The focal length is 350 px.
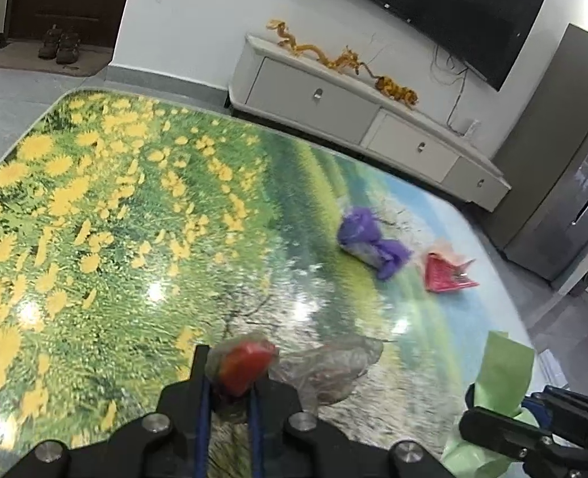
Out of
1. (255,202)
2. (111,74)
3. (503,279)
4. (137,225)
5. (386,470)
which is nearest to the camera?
(386,470)

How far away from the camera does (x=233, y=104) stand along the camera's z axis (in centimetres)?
140.9

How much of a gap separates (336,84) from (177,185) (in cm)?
134.4

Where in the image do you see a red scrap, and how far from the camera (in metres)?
(246, 370), 0.089 metres

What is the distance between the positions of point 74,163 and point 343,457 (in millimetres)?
266

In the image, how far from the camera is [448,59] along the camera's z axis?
1.67m

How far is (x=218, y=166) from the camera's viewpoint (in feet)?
1.01

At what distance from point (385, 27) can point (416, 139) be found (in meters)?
0.60

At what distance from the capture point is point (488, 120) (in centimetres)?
199.2

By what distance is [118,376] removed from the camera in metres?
0.14

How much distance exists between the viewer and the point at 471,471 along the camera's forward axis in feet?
0.44

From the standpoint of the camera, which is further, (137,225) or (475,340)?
(475,340)

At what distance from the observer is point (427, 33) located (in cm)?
150.3

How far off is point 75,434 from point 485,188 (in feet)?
7.71

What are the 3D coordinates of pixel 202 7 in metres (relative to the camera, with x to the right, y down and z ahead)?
(-0.361, -1.078, 1.313)

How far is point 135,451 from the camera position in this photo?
2.41 inches

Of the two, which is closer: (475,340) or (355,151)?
(475,340)

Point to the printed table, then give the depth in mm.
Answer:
(99, 245), 187 mm

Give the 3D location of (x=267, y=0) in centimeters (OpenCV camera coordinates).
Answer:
(-6.9, -110.5, 134.4)
